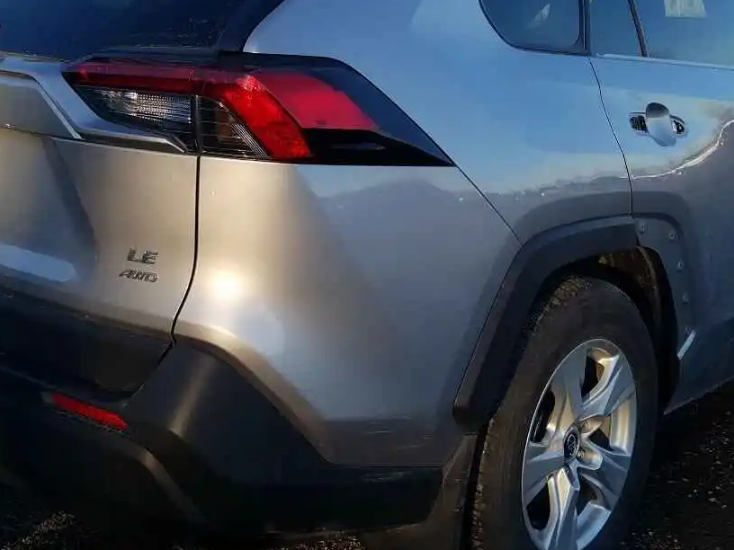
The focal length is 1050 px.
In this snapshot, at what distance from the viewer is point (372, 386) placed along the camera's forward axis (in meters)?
2.03

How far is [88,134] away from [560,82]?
3.54ft

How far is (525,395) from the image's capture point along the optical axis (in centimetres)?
236

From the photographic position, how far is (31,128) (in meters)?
2.07

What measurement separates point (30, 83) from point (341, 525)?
107cm

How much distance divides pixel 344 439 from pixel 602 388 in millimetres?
948

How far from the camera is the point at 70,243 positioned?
6.77 ft

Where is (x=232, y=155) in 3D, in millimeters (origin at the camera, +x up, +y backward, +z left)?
(213, -1863, 238)

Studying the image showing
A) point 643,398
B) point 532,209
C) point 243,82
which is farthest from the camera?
point 643,398

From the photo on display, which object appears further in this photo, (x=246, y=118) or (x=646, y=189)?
(x=646, y=189)

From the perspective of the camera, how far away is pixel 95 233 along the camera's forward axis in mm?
2020

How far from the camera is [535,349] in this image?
237cm

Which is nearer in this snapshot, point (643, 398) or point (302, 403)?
point (302, 403)

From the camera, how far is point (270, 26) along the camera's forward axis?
192 cm

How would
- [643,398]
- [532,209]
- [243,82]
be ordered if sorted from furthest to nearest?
1. [643,398]
2. [532,209]
3. [243,82]

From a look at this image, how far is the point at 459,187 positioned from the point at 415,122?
165 millimetres

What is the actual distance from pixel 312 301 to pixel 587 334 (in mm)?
875

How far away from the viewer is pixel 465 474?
90.7 inches

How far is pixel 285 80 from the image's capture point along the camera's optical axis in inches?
74.1

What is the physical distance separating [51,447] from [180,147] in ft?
2.16

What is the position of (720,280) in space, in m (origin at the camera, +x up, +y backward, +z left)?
(-0.02, -3.04, -1.02)

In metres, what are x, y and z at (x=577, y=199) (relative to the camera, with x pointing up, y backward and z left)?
(0.17, -2.40, -0.48)

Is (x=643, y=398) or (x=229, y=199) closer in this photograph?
(x=229, y=199)
